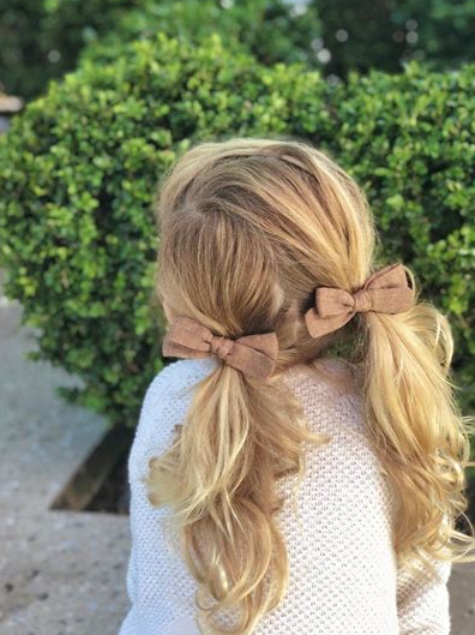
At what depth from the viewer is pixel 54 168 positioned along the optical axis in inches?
101

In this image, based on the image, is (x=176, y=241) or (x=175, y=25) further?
(x=175, y=25)

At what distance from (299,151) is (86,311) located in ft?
3.59

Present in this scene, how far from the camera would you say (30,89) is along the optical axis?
19.6ft

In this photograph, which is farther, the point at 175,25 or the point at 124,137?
the point at 175,25

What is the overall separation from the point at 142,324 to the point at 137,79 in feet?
2.58

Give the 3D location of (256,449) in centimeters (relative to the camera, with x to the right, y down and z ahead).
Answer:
(3, 25, 167)

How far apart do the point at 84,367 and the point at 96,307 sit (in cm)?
27

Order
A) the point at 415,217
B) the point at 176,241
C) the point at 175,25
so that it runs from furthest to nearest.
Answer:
the point at 175,25 > the point at 415,217 > the point at 176,241

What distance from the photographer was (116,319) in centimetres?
268

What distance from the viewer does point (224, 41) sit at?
3577mm

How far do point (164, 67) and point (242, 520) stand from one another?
5.31ft

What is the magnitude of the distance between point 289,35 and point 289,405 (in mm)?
2932

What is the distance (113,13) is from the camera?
4883mm

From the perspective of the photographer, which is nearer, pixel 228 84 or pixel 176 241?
pixel 176 241

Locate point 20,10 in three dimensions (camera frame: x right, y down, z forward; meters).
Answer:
(-1.44, -2.04, 5.87)

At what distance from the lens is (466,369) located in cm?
252

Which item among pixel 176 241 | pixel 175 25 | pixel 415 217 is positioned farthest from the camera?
pixel 175 25

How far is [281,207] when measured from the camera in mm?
1609

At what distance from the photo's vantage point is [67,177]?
2.52 meters

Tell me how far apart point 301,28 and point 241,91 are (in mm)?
1741

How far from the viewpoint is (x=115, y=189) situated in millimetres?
2565

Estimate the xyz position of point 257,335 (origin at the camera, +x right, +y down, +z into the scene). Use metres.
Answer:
(0.04, 0.03, 1.64)
